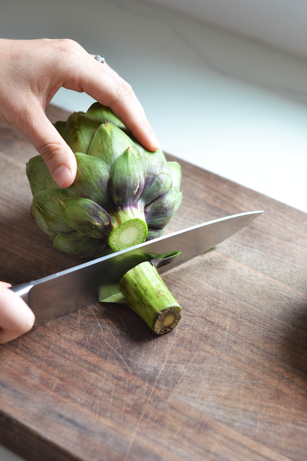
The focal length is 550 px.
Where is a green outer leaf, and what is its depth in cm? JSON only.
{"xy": [126, 180], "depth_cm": 38.0}
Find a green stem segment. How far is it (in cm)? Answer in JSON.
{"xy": [151, 298], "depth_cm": 38.5}
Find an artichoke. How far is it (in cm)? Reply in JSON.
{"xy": [104, 188], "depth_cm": 38.1}
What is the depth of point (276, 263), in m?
0.470
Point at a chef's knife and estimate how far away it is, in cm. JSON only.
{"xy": [118, 264], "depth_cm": 39.6}
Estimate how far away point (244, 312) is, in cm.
42.5
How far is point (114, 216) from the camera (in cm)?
38.9
